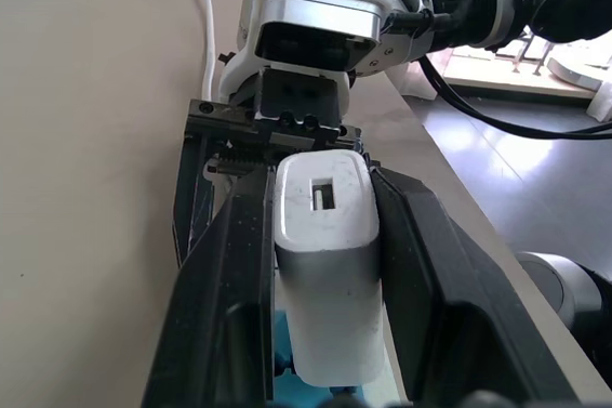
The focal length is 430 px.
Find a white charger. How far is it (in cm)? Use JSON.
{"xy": [324, 202], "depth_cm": 9.4}
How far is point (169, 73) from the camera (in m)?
0.32
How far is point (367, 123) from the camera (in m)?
0.31
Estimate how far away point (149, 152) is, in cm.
24.5
